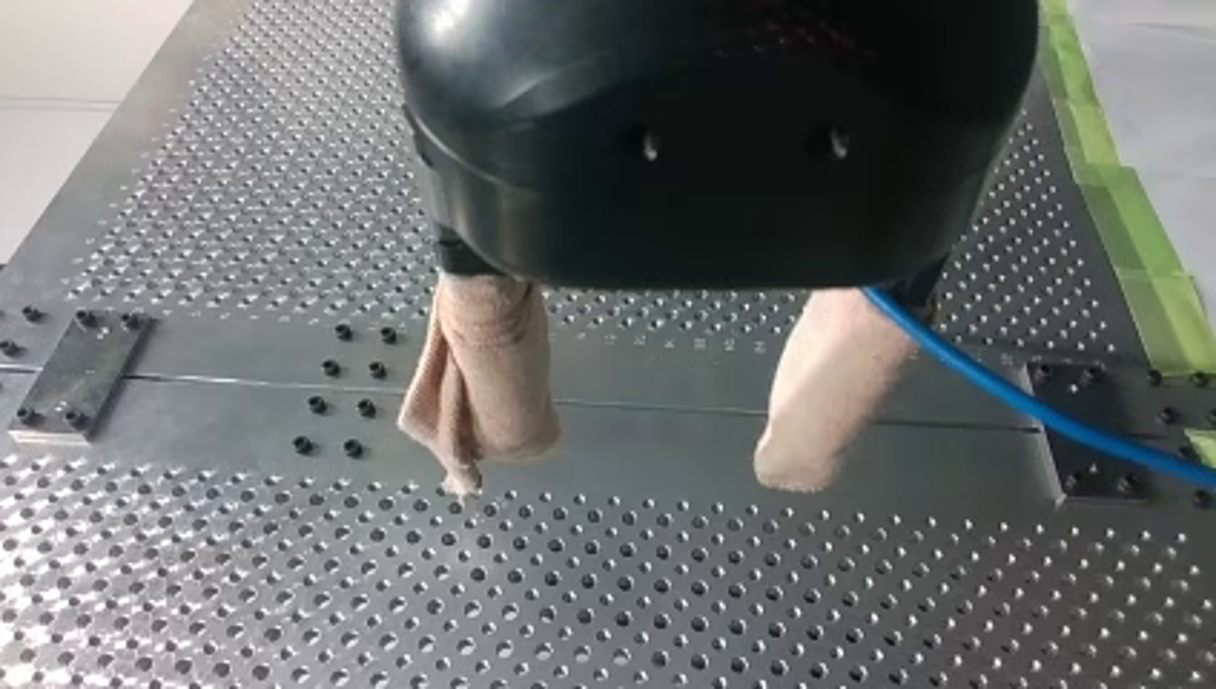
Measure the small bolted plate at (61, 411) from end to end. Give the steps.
Actual span ≈ 9.9 cm
Edges: (43, 442), (119, 313)
Span in pixels = √((119 - 43)² + (442 - 313)²) = 150 px
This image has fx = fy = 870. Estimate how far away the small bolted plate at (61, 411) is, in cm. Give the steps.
Depth = focal length × actual span / span in pixels = 870 × 9.9 / 150 = 57.4 cm
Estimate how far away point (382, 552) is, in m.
0.481
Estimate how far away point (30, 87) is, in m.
1.786
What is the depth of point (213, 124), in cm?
72.2
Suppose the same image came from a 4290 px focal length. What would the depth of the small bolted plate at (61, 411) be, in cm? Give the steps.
Depth = focal length × actual span / span in pixels = 4290 × 9.9 / 150 = 283.1 cm
